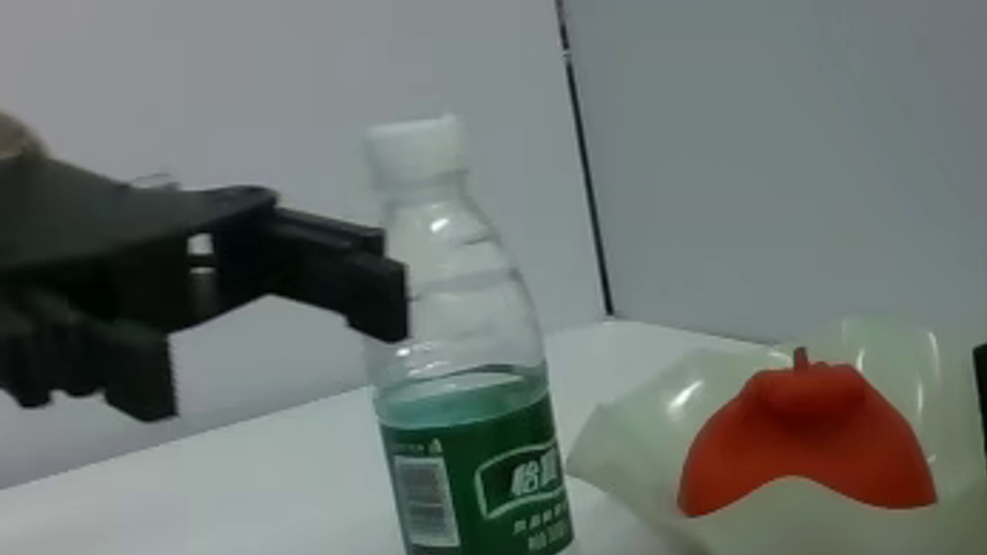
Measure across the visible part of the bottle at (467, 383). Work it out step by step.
Physical span ≈ 5.7 cm
Opposite edges: (373, 399), (544, 370)
Apparent span = √((544 − 373)² + (399 − 370)²) = 173 px
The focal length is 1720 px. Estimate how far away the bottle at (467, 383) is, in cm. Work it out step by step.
Depth = focal length × physical span / apparent span = 1720 × 5.7 / 173 = 56.7 cm
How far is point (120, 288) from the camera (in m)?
0.407
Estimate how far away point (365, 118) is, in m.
0.976
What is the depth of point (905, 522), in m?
0.508
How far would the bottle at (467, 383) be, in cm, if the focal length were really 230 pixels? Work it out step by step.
Depth = focal length × physical span / apparent span = 230 × 5.7 / 173 = 7.6 cm
